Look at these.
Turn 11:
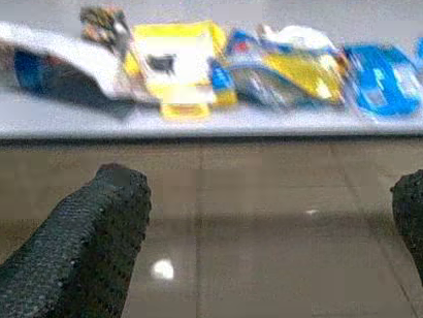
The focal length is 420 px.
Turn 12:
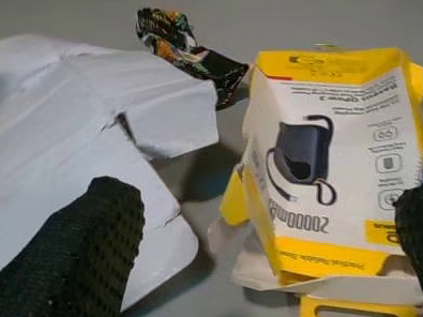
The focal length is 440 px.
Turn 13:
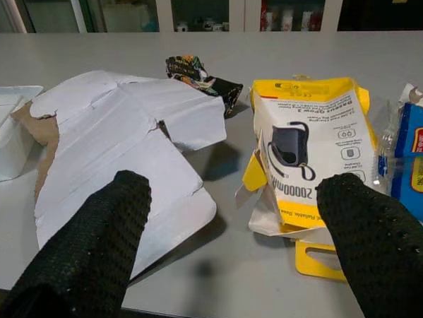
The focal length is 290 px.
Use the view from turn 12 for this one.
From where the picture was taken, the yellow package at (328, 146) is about 9.2 in away.
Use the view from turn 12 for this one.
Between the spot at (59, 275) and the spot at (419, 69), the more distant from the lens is the spot at (419, 69).
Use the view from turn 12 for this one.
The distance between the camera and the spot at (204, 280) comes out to 7.4 in.
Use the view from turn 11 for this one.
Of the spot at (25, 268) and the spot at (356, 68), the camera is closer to the spot at (25, 268).
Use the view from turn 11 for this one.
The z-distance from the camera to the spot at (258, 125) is 15.4 in.
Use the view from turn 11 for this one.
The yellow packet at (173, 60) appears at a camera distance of 19.6 in.
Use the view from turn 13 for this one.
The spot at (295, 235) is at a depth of 6.2 in.
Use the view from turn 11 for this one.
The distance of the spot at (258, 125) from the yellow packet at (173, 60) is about 6.4 in.
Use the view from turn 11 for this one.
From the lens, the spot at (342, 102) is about 16.0 in away.
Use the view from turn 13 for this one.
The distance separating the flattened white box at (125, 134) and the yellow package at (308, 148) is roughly 5.4 in.
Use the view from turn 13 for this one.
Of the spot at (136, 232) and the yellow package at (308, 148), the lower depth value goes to the spot at (136, 232).
